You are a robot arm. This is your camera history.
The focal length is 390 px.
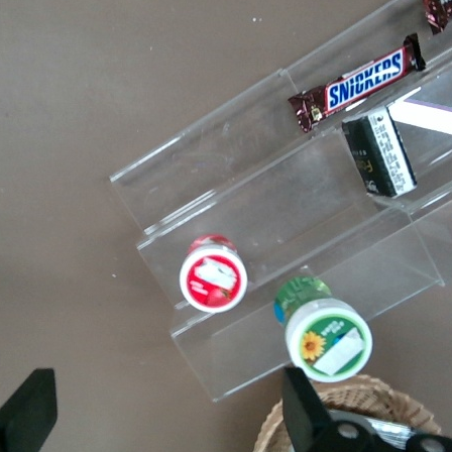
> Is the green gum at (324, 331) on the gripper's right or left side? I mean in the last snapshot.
right
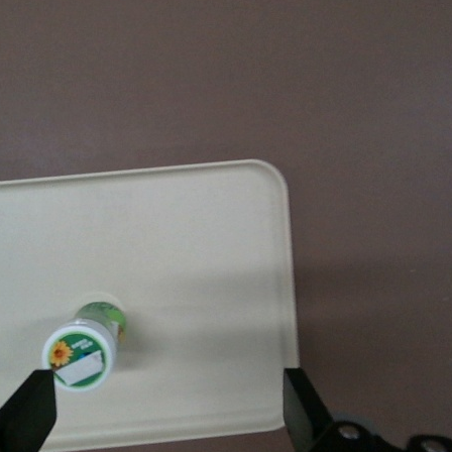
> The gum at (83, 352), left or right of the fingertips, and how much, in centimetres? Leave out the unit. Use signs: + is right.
-7.7
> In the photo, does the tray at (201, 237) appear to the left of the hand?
No
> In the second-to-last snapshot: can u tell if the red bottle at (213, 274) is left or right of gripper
right
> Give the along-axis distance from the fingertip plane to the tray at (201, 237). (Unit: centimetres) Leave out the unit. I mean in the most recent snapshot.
23.0
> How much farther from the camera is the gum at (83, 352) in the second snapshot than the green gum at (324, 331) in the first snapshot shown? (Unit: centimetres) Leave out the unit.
4.2
